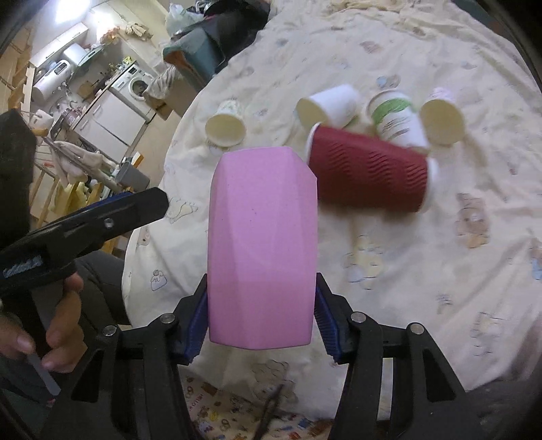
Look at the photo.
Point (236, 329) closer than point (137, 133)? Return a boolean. True
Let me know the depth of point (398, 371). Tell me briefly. Roughly 5.2 cm.
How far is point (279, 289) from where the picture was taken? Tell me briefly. That's 8.1 cm.
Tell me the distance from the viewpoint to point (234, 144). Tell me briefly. I'd estimate 34.9 cm.
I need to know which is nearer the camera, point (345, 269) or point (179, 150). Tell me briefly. Point (345, 269) is closer.
